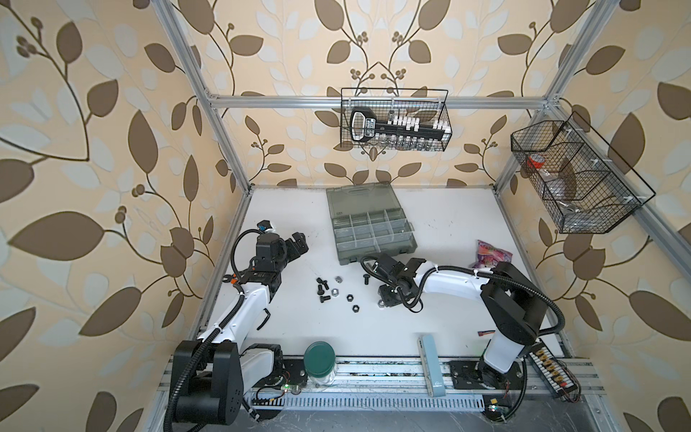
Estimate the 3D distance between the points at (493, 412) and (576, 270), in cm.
50.1
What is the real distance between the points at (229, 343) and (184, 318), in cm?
54.3
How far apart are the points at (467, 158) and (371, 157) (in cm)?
41.2
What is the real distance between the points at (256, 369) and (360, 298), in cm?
40.5
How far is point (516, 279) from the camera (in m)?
0.495
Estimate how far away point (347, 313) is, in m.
0.884
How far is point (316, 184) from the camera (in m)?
1.261
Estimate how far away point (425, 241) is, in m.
1.045
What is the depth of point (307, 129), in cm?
103.4
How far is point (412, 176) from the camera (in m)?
1.216
